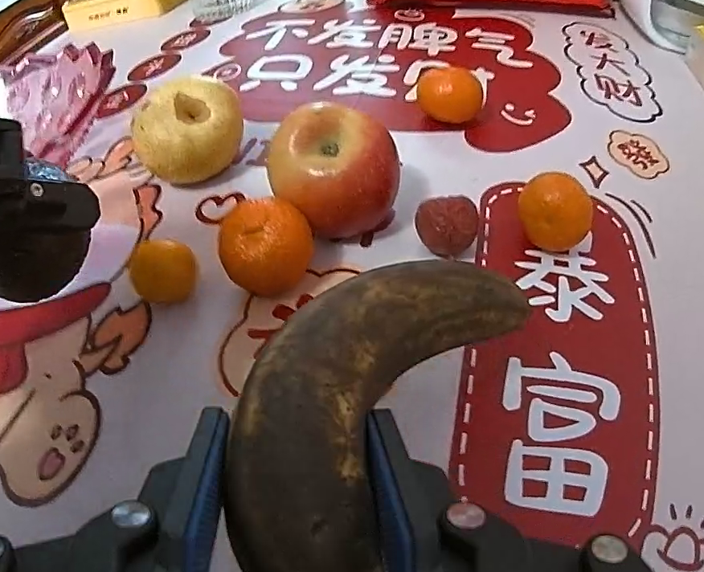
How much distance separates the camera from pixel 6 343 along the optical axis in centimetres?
22.5

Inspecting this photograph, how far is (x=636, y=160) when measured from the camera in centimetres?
29.5

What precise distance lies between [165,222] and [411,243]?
14.5 cm

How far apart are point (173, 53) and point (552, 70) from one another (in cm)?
37.8

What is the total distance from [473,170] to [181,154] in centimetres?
17.5

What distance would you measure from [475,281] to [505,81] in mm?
280

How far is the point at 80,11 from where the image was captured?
55.9 centimetres

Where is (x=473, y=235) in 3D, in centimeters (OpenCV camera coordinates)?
(5.9, -2.4, 23.3)

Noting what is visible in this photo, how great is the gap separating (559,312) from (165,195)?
0.241 meters

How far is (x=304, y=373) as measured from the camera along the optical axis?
11.4 centimetres

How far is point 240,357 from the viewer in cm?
21.5

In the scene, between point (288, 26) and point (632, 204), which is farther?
point (288, 26)

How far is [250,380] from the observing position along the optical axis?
0.374 ft

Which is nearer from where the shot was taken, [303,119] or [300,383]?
[300,383]

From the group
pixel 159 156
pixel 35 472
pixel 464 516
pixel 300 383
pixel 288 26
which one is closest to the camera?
pixel 464 516

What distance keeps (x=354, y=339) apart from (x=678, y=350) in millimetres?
179

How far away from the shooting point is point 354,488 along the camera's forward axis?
9.8 centimetres

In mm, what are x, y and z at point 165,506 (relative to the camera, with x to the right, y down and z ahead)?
(-33, 41, 79)

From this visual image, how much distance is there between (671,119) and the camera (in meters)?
0.330

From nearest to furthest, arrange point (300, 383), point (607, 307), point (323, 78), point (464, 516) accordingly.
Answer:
point (464, 516) < point (300, 383) < point (607, 307) < point (323, 78)

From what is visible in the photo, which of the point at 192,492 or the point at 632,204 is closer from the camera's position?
the point at 192,492

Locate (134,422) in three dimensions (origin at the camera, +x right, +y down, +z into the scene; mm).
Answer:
(-95, 60, 195)

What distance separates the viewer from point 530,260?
24.3 cm
